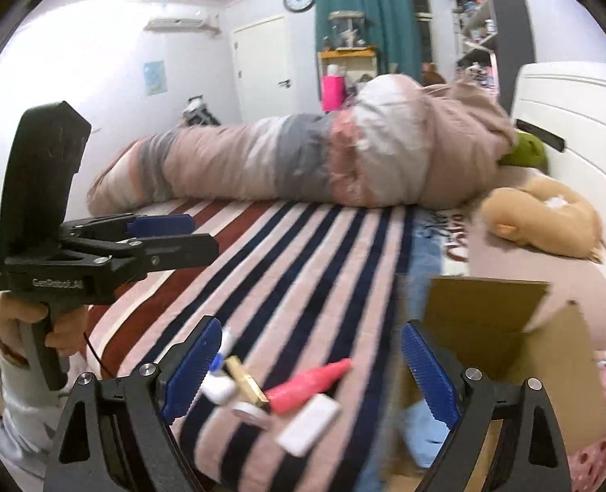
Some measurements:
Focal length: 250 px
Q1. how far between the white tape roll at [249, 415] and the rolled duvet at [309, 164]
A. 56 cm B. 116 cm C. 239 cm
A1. A.

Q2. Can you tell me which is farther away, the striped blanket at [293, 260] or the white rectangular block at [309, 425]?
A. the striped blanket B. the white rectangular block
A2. A.

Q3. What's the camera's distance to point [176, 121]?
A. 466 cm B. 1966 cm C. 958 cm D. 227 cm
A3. D.

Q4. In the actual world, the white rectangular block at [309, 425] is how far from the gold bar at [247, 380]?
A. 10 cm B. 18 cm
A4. A.

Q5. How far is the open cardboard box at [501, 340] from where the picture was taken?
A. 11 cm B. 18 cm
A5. B.

